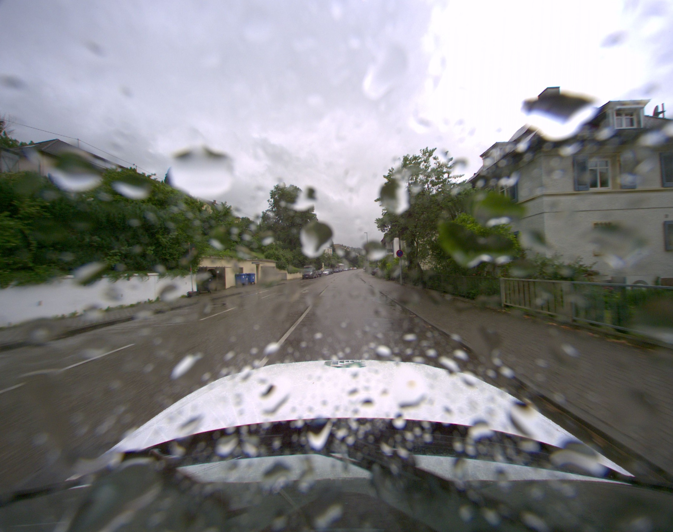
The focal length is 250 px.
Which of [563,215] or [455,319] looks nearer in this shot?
[455,319]

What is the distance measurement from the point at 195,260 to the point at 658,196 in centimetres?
2507

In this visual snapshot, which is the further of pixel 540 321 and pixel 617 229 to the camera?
pixel 617 229

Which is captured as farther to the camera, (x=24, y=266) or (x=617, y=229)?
(x=617, y=229)

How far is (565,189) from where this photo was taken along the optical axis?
10.8 m

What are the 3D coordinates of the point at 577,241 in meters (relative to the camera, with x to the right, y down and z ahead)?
(10.18, -0.96, 10.83)

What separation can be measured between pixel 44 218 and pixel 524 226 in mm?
20013

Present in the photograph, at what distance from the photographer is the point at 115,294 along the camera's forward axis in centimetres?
1166

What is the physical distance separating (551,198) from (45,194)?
2031cm

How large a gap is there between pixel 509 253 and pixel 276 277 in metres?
36.4

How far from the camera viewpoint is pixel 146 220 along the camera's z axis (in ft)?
44.0

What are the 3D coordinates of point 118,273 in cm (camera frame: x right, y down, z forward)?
(-1043, 40, 1181)

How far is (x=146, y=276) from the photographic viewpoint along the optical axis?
44.0 ft

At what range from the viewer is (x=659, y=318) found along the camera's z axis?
13.9ft

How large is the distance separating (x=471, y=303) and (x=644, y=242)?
872cm

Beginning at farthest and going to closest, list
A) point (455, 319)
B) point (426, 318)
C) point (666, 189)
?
point (666, 189), point (426, 318), point (455, 319)

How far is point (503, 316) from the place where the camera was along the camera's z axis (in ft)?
22.2

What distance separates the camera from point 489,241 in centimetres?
915

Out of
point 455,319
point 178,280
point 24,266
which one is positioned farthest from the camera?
point 178,280

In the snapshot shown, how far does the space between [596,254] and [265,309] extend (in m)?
14.1

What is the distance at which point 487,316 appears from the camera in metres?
6.87

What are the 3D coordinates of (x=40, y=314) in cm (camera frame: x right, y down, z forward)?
(-1054, 172, 883)

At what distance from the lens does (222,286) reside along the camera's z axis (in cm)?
2561
